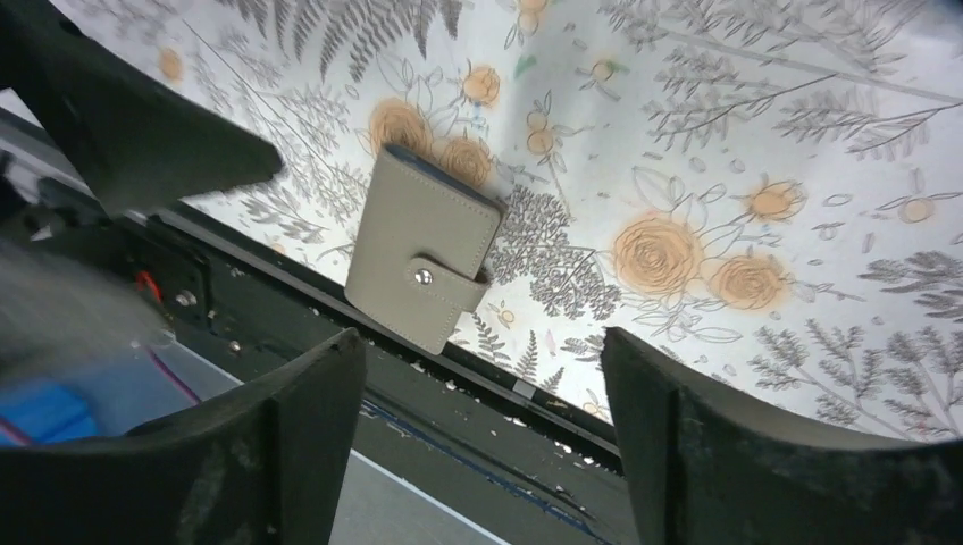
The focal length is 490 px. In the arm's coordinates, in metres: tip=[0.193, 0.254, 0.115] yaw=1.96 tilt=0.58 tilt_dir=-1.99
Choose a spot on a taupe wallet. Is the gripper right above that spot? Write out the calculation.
Taupe wallet: pixel (429, 218)
Going straight down, the gripper lands at: (581, 219)
Error right in the picture ~ -0.078 m
Error up in the picture ~ -0.005 m
Picture right, in the arm's axes = (cos(yaw), sin(yaw)) = (cos(1.96), sin(1.96)) = (-0.379, 0.925)
Picture up, in the arm's axes = (-sin(yaw), cos(yaw)) = (-0.925, -0.379)
Move = error right * picture right + error up * picture up = -0.078 * (-0.379, 0.925) + (-0.005) * (-0.925, -0.379) = (0.034, -0.070) m
Goal = tip + move = (0.193, 0.254) + (0.034, -0.070) = (0.227, 0.184) m
Distance to move = sqrt(0.034**2 + (-0.070)**2) = 0.078 m
Lined up (within 0.02 m)? 0.078 >= 0.02, so no
